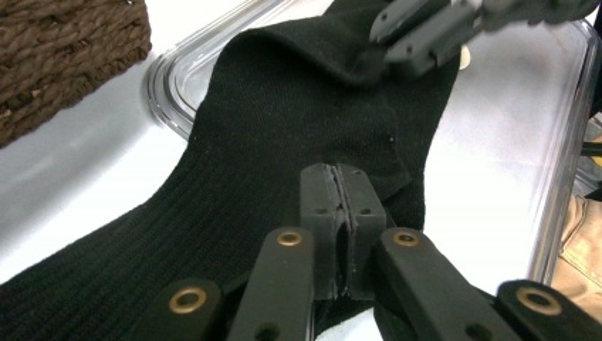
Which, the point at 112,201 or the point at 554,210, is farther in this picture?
the point at 554,210

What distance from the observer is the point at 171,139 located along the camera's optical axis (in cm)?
12.7

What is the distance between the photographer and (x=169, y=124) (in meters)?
0.128

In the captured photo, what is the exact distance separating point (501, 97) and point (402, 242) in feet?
0.587

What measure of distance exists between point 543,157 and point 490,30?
96 mm

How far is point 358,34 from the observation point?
0.491 ft

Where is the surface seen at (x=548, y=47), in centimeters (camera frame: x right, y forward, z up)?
(18.9, 23.3, 9.4)

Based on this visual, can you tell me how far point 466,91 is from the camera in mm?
187

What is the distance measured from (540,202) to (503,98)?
69mm

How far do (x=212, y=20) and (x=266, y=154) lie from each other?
0.090m

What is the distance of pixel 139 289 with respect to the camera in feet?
0.282

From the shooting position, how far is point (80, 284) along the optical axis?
84 mm

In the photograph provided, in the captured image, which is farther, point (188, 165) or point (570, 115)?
point (570, 115)

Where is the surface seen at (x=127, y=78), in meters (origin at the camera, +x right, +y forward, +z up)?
(-0.076, 0.132, 0.040)

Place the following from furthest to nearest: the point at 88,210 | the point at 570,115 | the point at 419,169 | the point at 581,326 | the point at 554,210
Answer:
the point at 570,115 → the point at 554,210 → the point at 419,169 → the point at 88,210 → the point at 581,326

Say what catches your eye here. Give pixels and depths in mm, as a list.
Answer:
- black sock (284, 128): 125 mm

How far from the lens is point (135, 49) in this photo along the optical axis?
0.426 feet

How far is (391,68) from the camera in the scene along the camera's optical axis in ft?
0.459
